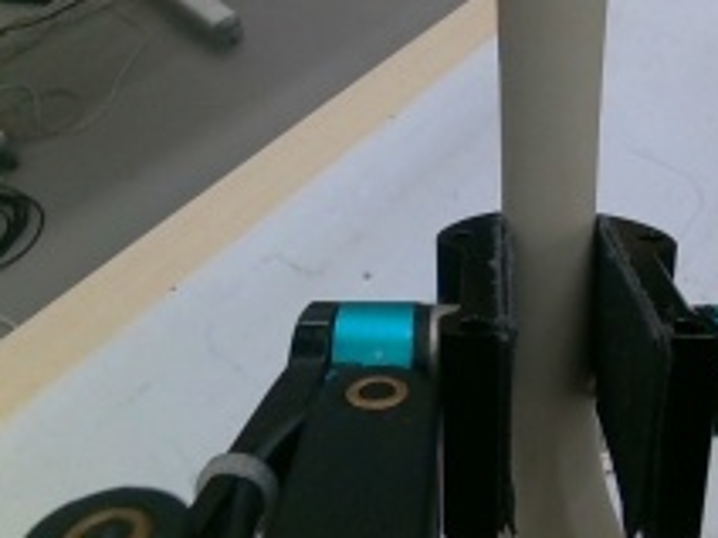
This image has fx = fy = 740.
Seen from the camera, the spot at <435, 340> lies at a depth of 8 centimeters.
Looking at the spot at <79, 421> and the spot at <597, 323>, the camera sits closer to the spot at <597, 323>.
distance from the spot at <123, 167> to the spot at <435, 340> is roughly 162 centimeters
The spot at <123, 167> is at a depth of 161 centimeters.
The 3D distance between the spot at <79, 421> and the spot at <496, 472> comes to 40 centimeters.
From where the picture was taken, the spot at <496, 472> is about 8 centimeters away.
